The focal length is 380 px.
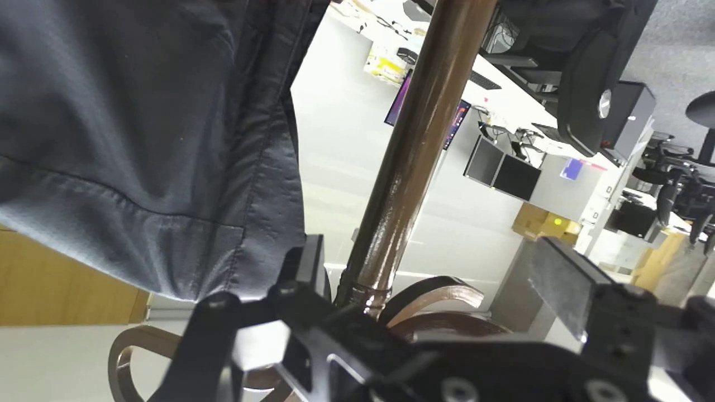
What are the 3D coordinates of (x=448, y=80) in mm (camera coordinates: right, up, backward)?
(67, 83, -264)

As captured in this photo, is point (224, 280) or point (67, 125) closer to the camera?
point (67, 125)

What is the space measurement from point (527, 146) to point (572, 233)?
113.1 centimetres

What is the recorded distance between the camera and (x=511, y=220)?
4204 millimetres

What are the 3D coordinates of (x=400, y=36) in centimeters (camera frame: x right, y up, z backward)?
(26.6, 89.2, -207.1)

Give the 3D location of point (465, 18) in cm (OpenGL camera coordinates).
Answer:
(7.6, 12.2, -25.7)

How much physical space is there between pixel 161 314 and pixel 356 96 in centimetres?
186.6

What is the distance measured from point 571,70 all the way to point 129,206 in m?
1.75

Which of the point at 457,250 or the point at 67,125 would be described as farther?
the point at 457,250

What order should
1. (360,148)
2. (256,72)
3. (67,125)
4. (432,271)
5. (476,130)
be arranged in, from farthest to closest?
(432,271) > (476,130) > (360,148) > (256,72) > (67,125)

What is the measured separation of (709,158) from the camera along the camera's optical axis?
2.34m

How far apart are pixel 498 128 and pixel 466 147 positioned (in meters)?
0.31

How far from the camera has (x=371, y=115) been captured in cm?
272.1

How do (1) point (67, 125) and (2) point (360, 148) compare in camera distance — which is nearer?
(1) point (67, 125)

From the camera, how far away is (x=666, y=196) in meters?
4.80

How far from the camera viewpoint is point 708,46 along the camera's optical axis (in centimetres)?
240.8

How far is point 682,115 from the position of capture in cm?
364.3

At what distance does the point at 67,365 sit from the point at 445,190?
2.86 metres

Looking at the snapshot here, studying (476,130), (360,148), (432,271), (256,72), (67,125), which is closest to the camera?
(67,125)

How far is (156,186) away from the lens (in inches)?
7.65

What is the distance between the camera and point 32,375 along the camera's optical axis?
1700 mm

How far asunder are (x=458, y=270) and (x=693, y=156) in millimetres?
3314

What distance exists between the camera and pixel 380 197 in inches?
11.23
